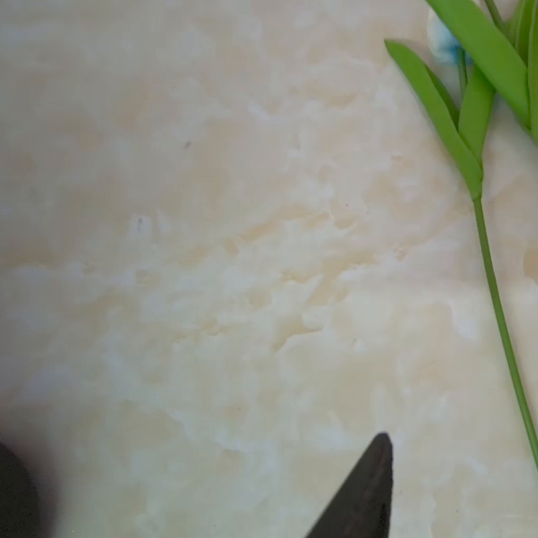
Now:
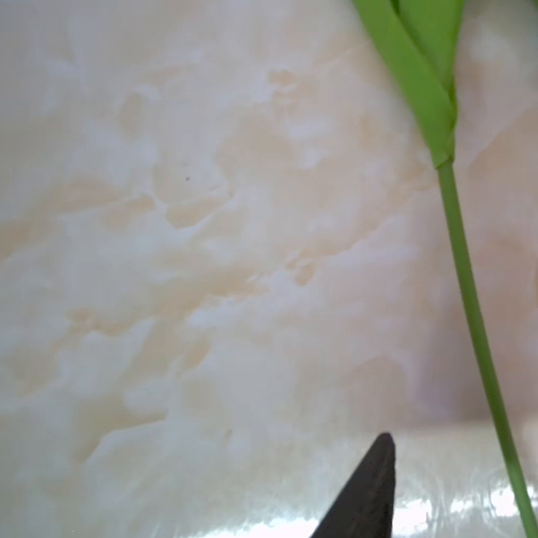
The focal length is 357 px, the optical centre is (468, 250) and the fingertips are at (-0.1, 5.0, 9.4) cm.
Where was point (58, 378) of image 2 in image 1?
[269, 304]
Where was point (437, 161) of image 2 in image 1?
[473, 197]
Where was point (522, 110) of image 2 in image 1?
[516, 176]
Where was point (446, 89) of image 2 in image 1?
[479, 163]
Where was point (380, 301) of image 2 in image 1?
[439, 270]
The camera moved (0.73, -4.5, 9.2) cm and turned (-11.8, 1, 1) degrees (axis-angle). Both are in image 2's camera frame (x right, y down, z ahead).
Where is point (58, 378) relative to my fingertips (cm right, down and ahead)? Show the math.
In image 1: (269, 304)
Lens distortion: small
Corrected for the turn = (269, 304) rotated by (11.8, -1, -1) degrees = (263, 234)
Parallax in x = 263 - 58 = 205 px
Pixels from centre = 263 - 468 = -205 px
Depth = (focal length * move right - pixels from centre * move ahead) / parallax = (357 * 0.73 - (-205) * 9.2) / 205 = (260.61 - (-1886)) / 205 = 2146.61 / 205 = 10.5 cm
Right of the camera ≈ -12.1 cm
Down from the camera ≈ 3.5 cm
From the fingertips = (right, down, depth) - fingertips = (-12.1, 3.5, 10.5) - (-0.1, 5.0, 9.4) = (-12.0, -1.5, 1.1) cm
Between the fingers? no
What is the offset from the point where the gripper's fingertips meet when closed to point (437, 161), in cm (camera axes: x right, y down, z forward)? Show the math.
In image 1: (473, 197)
Lens distortion: small
Corrected for the turn = (473, 197) rotated by (11.8, -1, -1) degrees = (465, 118)
Parallax in y = 118 - 161 = -43 px
Pixels from centre = 118 - 250 = -132 px
Depth = (focal length * move down - pixels from centre * move ahead) / parallax = (357 * (-4.5) - (-132) * 9.2) / (-43) = (-1606.5 - (-1214.4)) / (-43) = -392.1 / (-43) = 9.1 cm
Right of the camera = (x - centre x) * depth / focal length = (437 - 468) * 9.1 / 357 = -0.8 cm
Down from the camera = (y - centre y) * depth / focal length = (161 - 250) * 9.1 / 357 = -2.3 cm
From the fingertips = (right, down, depth) - fingertips = (-0.8, -2.3, 9.1) - (-0.1, 5.0, 9.4) = (-0.7, -7.3, -0.3) cm
Between the fingers? no
